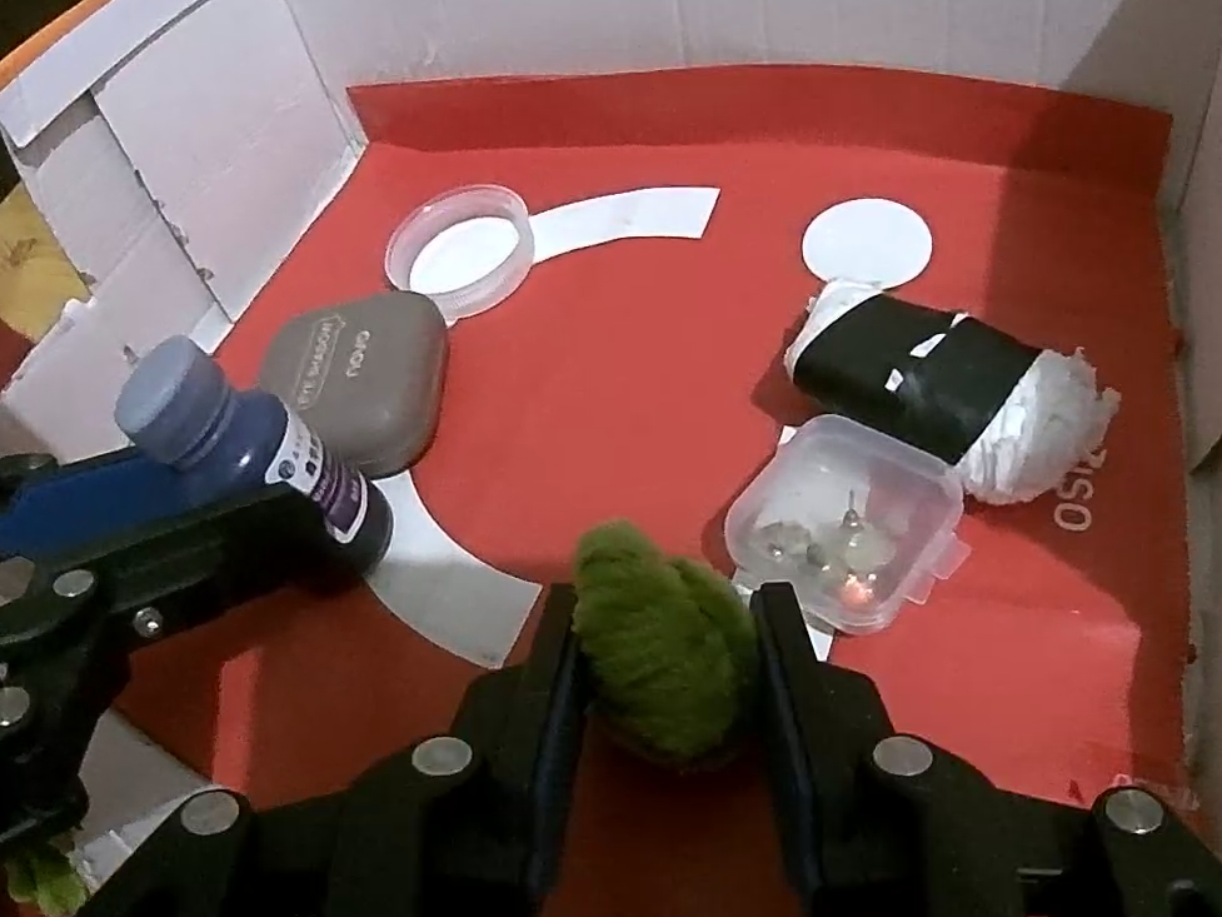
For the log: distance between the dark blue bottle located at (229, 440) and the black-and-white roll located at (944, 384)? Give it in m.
0.126 metres
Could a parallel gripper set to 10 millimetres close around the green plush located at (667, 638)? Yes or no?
No
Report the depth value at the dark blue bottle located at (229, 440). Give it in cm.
11.9 centimetres
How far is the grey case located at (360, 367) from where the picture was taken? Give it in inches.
6.4 inches
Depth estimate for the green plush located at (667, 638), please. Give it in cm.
9.9 centimetres
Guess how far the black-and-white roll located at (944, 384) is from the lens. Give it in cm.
13.0 centimetres
